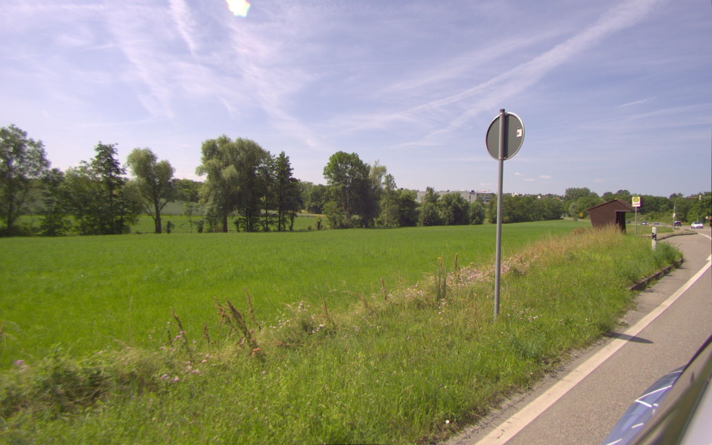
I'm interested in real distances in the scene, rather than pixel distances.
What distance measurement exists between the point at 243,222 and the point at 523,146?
76284mm

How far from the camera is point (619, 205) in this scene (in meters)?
30.0

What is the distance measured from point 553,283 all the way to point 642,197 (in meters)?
25.9

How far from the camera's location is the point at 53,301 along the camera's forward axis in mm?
8625

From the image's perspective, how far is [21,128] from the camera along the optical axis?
57.7 metres

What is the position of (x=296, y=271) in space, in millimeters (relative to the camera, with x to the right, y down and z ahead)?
(-1934, 1813, 13114)

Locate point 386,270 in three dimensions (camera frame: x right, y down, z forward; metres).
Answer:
(1.32, 1.86, 13.64)

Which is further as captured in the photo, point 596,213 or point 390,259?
point 596,213

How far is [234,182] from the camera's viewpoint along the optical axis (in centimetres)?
7029

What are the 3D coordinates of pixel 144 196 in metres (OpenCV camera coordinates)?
(-38.95, -3.90, 69.40)

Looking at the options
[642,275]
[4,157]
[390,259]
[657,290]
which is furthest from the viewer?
[4,157]

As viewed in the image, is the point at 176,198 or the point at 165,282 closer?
the point at 165,282

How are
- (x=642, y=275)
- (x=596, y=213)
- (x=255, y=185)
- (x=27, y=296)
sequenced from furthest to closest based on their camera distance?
1. (x=255, y=185)
2. (x=596, y=213)
3. (x=27, y=296)
4. (x=642, y=275)

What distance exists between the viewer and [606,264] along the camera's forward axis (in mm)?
8939

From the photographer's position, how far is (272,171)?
79552mm

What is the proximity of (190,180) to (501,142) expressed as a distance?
76599 mm

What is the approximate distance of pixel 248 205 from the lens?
77.7 metres

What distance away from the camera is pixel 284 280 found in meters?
11.0

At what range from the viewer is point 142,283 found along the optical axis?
10.7m

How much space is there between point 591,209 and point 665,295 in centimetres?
2806

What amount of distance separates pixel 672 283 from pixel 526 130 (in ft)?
23.2

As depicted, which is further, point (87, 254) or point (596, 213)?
point (596, 213)

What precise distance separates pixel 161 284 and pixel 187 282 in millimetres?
807
